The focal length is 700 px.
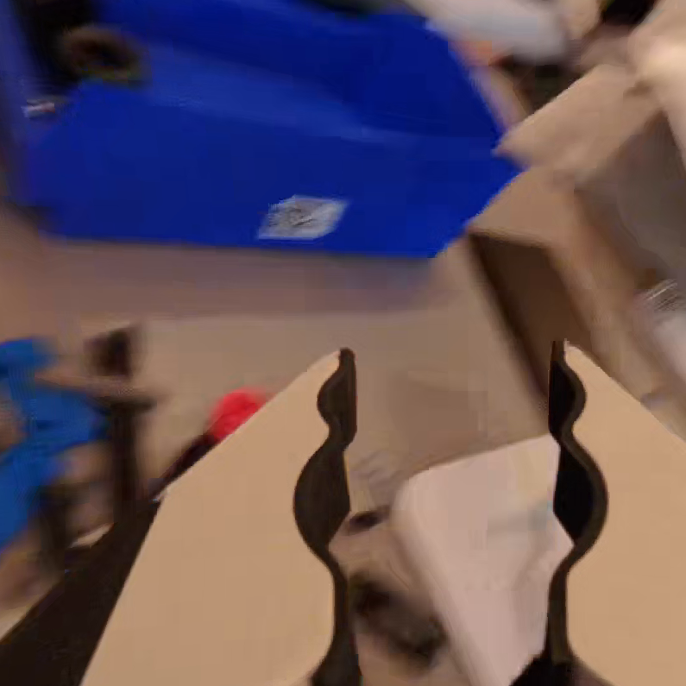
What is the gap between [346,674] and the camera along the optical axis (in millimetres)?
73

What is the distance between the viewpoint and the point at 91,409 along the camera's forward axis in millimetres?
333

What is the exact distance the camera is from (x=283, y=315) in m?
0.431

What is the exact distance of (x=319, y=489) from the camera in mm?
98

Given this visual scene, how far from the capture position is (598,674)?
63mm

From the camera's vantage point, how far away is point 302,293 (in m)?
0.450

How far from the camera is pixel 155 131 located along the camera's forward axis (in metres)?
0.352
